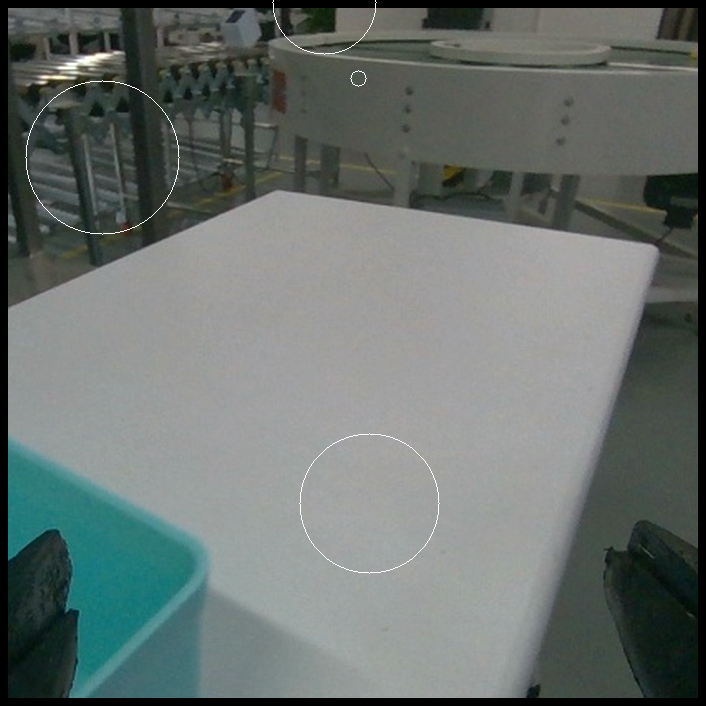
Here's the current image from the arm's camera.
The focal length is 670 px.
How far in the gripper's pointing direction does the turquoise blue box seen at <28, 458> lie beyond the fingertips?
approximately 11.0 centimeters
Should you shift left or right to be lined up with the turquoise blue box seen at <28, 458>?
left
